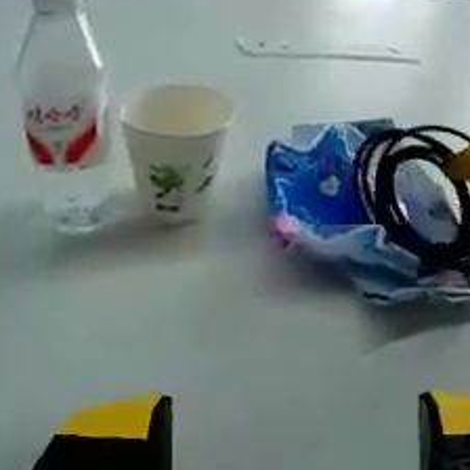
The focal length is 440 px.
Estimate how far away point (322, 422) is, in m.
0.22
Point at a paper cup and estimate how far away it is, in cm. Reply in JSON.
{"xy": [175, 145], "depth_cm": 25.6}
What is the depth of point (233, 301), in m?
0.27
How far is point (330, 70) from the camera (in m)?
0.56
